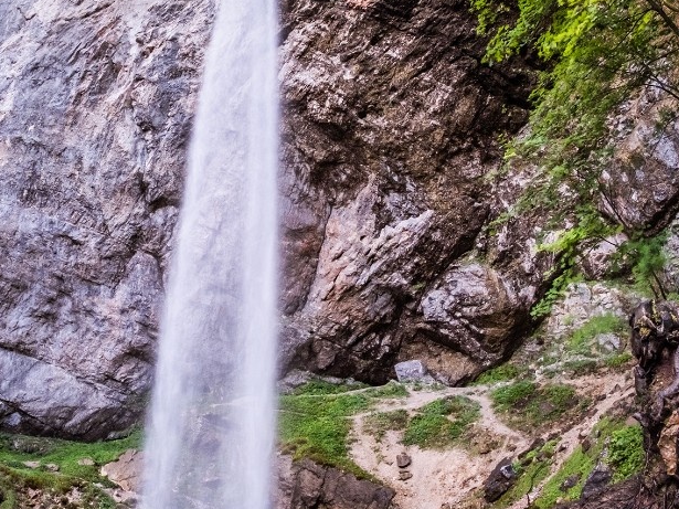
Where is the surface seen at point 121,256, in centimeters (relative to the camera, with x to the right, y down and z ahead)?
(-665, 7, 1966)

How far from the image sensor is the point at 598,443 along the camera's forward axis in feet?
30.3

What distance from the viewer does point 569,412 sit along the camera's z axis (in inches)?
541

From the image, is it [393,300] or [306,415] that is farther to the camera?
[393,300]

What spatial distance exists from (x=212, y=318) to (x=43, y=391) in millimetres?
5585

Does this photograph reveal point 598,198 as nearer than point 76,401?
Yes

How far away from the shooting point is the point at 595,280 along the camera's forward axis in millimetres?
15707

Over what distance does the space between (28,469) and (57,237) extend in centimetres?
796

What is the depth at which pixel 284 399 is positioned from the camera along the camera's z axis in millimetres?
16633

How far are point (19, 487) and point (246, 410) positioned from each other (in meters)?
5.28

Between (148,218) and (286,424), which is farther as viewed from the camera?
(148,218)

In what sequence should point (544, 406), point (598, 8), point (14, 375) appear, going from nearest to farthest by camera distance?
point (598, 8) → point (544, 406) → point (14, 375)

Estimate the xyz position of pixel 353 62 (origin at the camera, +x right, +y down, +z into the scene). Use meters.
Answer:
(0.29, -5.36, 19.18)

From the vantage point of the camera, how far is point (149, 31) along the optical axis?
2092 cm

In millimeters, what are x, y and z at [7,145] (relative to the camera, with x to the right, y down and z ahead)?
(-10668, -3530, 20161)

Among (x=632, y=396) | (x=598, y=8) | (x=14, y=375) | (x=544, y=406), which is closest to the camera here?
(x=598, y=8)

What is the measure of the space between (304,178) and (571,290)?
25.1 ft

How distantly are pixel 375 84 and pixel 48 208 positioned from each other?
1056cm

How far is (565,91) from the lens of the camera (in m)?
9.55

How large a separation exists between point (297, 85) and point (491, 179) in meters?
5.95

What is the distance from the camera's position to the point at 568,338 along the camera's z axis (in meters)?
16.4

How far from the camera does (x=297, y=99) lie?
63.6ft

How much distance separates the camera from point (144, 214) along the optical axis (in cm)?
1979
